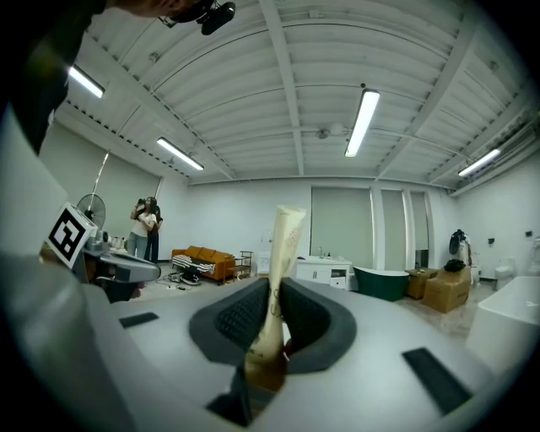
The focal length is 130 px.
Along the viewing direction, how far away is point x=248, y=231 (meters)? Depth: 3.35 m.
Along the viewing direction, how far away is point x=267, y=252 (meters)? Depth: 2.67 m.
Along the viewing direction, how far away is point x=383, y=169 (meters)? Depth: 2.30 m.
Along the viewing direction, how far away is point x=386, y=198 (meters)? Depth: 2.69 m.
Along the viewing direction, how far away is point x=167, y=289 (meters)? Depth: 1.75 m.
